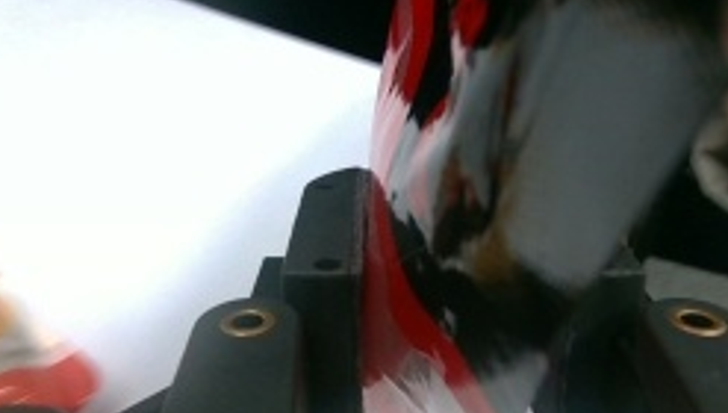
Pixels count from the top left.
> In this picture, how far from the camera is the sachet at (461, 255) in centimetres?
About 7.4 cm
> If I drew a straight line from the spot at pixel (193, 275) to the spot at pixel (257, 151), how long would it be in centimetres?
About 11.4 cm
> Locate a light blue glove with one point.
This image doesn't seem to have a light blue glove in it.
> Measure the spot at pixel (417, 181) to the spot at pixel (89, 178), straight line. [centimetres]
About 29.7 cm
